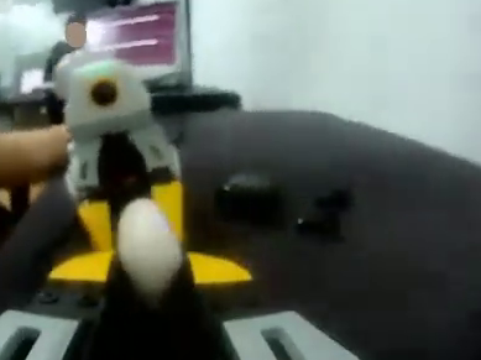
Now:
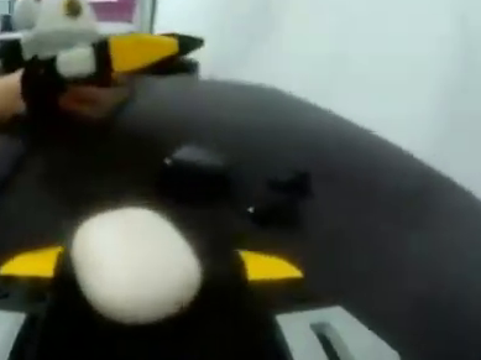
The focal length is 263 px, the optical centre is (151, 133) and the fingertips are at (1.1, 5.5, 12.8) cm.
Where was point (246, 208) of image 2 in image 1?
[293, 224]
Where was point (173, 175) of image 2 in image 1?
[227, 199]
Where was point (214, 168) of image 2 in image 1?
[266, 190]
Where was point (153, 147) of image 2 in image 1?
[209, 176]
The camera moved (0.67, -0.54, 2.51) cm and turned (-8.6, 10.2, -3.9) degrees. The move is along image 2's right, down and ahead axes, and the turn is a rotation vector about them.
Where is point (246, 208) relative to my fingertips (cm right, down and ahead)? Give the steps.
Same point in image 1: (293, 224)
Lens distortion: too large to triangulate
Depth: about 17.2 cm
Right of the camera: about 6.8 cm
Down from the camera: about 5.3 cm
From the fingertips = (right, down, depth) - fingertips = (6.8, 5.3, 17.2) - (1.1, 5.5, 12.8) = (5.7, -0.2, 4.4) cm
Between the fingers? no
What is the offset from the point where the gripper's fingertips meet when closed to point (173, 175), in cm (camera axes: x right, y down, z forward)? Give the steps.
Same point in image 1: (227, 199)
Lens distortion: too large to triangulate
Depth: about 19.2 cm
Right of the camera = (x - centre x) * depth / focal length = (173 - 151) * 19.2 / 263 = 1.6 cm
Down from the camera = (y - centre y) * depth / focal length = (175 - 133) * 19.2 / 263 = 3.1 cm
From the fingertips = (right, down, depth) - fingertips = (1.6, 3.1, 19.2) - (1.1, 5.5, 12.8) = (0.5, -2.4, 6.4) cm
Between the fingers? no
